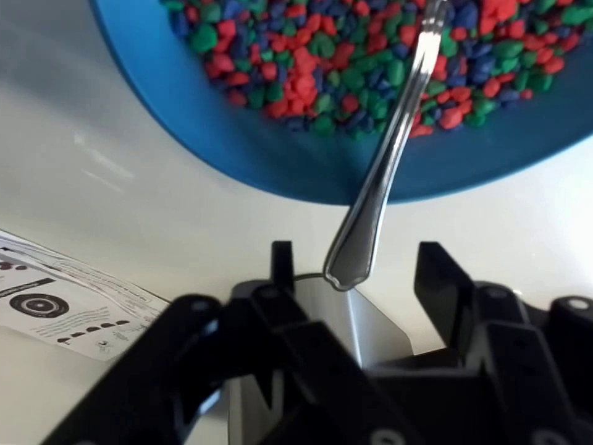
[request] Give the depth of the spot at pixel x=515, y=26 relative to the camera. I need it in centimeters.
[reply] 16.0
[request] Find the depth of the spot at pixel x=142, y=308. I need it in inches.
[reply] 15.3
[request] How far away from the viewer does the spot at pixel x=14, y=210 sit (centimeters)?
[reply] 26.9
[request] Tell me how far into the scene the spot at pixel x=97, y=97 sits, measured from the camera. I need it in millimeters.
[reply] 205
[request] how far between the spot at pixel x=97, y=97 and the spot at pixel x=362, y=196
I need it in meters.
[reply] 0.130
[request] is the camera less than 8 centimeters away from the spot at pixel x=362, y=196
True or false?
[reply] false
